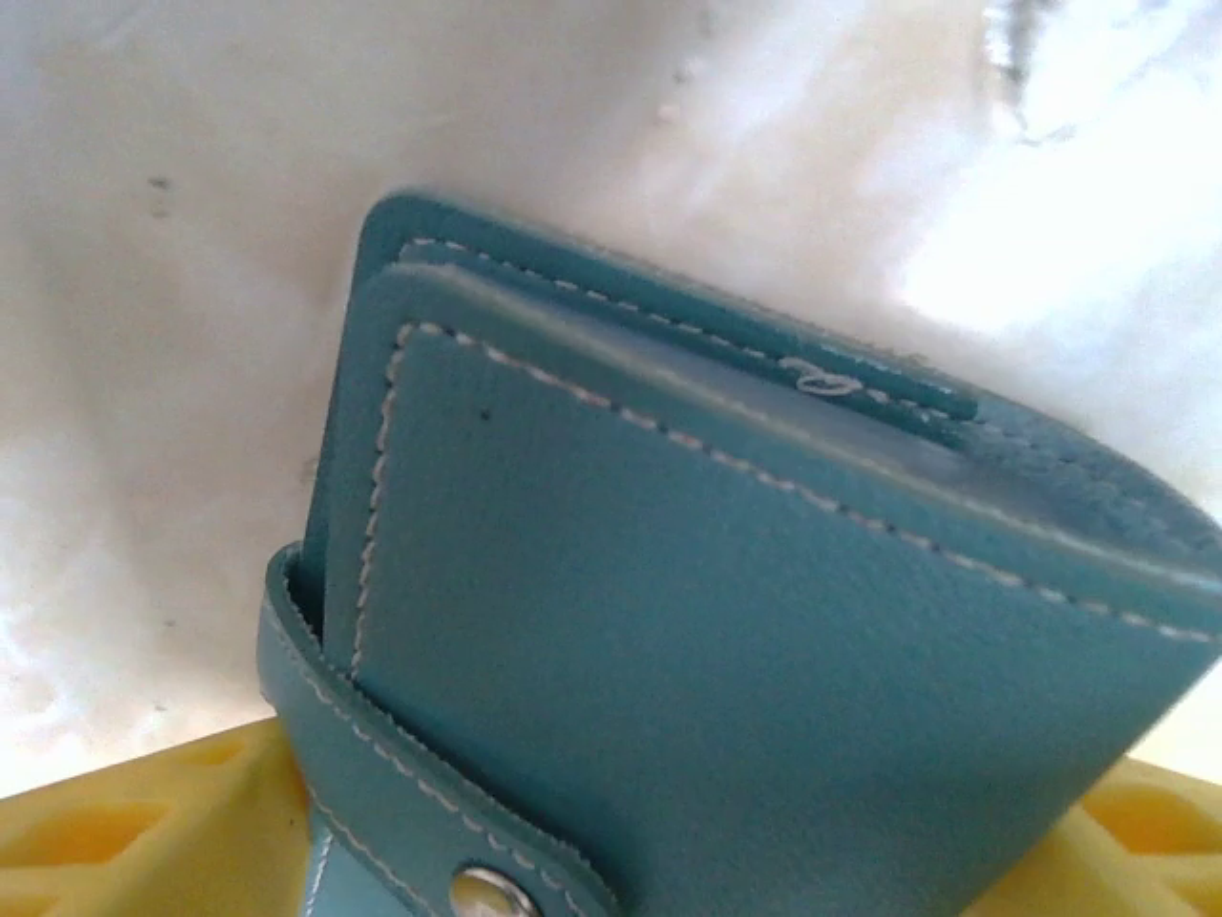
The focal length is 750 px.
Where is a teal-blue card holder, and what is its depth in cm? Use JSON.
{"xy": [764, 633], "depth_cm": 5.6}
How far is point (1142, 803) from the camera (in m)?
0.070
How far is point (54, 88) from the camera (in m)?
0.067
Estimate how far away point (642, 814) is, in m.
0.066
